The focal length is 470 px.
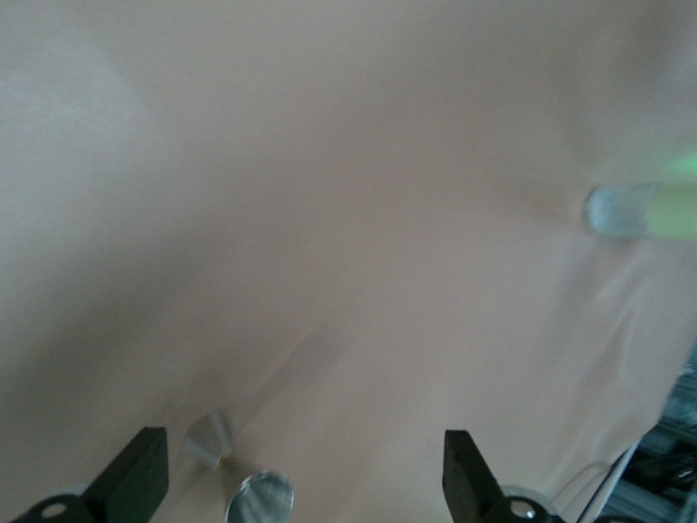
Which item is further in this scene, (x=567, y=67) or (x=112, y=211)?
(x=567, y=67)

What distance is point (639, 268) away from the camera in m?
0.79

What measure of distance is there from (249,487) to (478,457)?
23.0 cm

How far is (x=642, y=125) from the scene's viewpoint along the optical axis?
75.2cm

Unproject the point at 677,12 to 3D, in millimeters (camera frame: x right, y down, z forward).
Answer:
(541, -410, 778)

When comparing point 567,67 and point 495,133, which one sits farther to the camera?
point 567,67

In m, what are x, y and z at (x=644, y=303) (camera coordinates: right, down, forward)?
(0.510, 0.073, 0.812)

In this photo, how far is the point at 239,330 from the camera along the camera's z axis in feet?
1.33

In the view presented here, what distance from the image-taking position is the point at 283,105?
16.01 inches

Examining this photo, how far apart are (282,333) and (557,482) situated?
0.54m

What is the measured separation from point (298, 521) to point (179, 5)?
1.543ft

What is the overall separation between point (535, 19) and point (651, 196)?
10.64 inches

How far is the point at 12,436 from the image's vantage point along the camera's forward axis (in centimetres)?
31.7

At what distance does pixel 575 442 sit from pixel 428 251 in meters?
0.45

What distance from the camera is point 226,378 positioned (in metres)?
0.40

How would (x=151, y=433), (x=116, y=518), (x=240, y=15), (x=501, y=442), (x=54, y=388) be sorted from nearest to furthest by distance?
1. (x=116, y=518)
2. (x=151, y=433)
3. (x=54, y=388)
4. (x=240, y=15)
5. (x=501, y=442)

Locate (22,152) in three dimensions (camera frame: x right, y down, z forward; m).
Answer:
(-0.218, -0.073, 0.305)

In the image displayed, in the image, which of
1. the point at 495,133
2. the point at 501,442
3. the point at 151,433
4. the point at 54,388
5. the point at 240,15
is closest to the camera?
the point at 151,433

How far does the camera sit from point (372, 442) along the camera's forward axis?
19.73 inches

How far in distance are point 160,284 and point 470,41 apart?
0.42 metres

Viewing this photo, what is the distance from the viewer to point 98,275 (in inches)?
13.30

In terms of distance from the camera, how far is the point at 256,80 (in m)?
0.39

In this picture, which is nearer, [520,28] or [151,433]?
[151,433]
